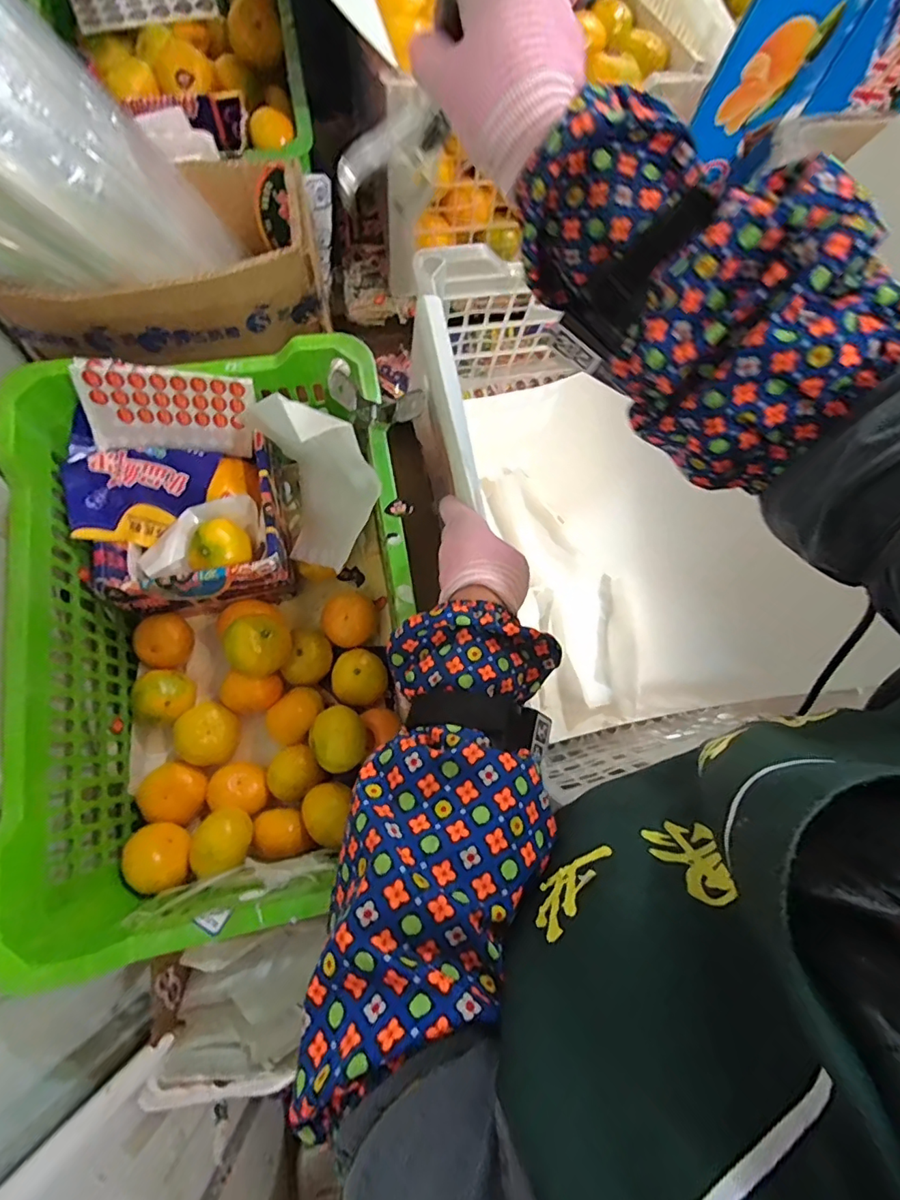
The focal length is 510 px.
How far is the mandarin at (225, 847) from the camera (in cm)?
45.8
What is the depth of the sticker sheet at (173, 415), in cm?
48.0
